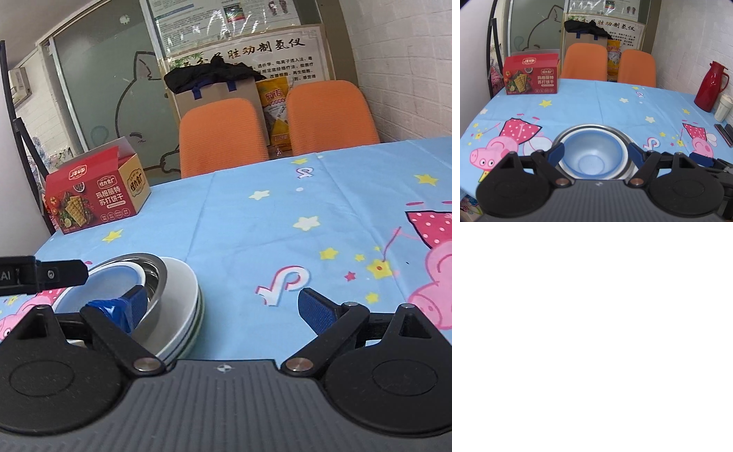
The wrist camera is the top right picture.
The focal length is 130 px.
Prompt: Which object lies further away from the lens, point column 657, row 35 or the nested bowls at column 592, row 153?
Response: Point column 657, row 35.

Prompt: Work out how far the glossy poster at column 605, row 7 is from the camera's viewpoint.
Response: About 1.054 m.

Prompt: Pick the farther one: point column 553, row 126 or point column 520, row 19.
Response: Point column 520, row 19.

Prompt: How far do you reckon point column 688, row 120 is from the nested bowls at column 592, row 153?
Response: About 0.451 m.

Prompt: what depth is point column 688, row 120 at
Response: About 0.449 m.

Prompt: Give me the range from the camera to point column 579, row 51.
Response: About 0.937 m.

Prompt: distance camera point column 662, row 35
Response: About 1.108 m.

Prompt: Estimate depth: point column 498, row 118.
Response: About 0.310 m.

